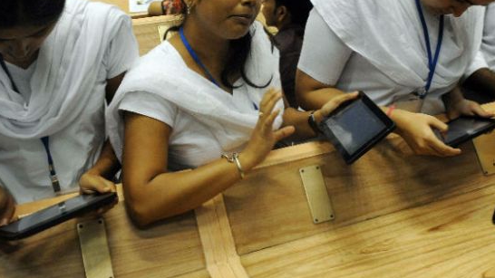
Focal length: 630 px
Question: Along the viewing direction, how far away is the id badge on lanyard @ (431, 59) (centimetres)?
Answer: 124.1 centimetres

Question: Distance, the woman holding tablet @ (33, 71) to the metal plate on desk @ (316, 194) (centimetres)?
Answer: 52.5 centimetres

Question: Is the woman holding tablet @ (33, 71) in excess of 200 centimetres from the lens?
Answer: No

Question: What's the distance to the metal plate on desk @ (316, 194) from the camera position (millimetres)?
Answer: 1081 millimetres

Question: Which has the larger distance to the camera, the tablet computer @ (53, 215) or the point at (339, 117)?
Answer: The point at (339, 117)

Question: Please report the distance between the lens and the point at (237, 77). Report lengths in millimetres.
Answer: 1118 millimetres

